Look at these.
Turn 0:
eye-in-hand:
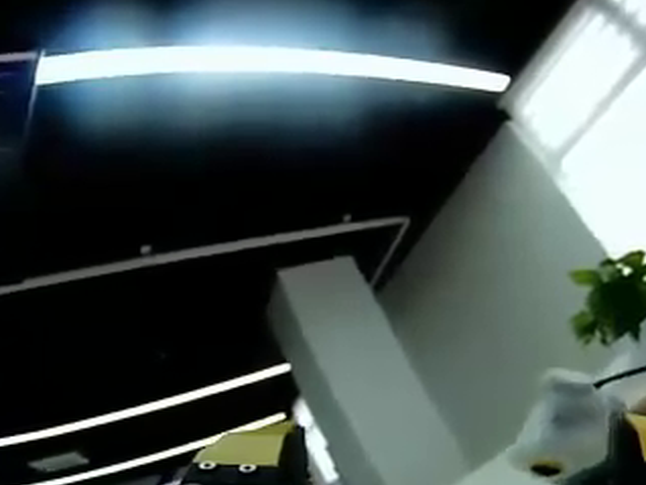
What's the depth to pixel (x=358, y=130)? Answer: The distance from the camera to pixel (x=358, y=130) is 2.9 m.
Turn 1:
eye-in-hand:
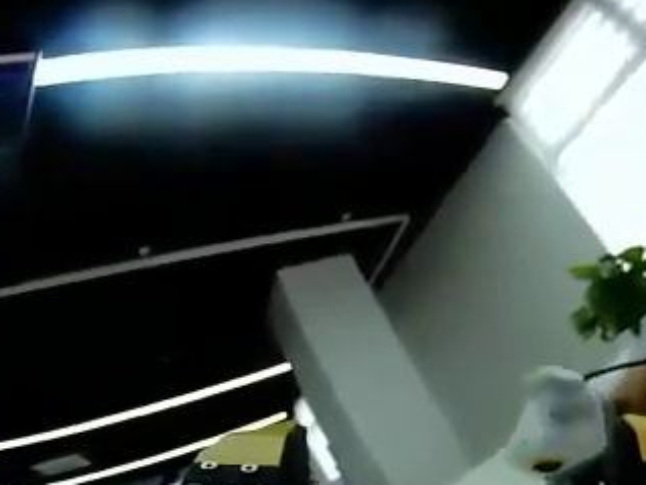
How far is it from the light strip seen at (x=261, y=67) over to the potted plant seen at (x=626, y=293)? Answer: Measured point to point, the light strip seen at (x=261, y=67) and the potted plant seen at (x=626, y=293) are 1.7 m apart.
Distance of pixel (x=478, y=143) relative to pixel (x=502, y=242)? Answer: distance from pixel (x=502, y=242) to pixel (x=478, y=143) is roughly 0.8 m
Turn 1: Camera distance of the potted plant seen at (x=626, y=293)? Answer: Looking through the camera, the potted plant seen at (x=626, y=293) is about 1.0 m away.
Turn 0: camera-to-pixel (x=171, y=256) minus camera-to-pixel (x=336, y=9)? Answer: The distance from the camera to pixel (x=171, y=256) exceeds that to pixel (x=336, y=9) by 0.7 m.
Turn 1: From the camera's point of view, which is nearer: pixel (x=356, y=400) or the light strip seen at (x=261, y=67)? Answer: Between pixel (x=356, y=400) and the light strip seen at (x=261, y=67), the lens is nearest to the light strip seen at (x=261, y=67).
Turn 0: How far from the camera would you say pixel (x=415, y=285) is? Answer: Pixel (x=415, y=285) sits 4.0 m from the camera.
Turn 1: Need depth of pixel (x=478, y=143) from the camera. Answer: Looking through the camera, pixel (x=478, y=143) is about 3.1 m away.
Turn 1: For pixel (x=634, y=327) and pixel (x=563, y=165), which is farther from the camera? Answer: Ranking pixel (x=634, y=327) and pixel (x=563, y=165) by depth, the farther comes out as pixel (x=563, y=165).
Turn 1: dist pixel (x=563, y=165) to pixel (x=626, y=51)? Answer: A string stretched from pixel (x=563, y=165) to pixel (x=626, y=51) would measure 0.9 m.
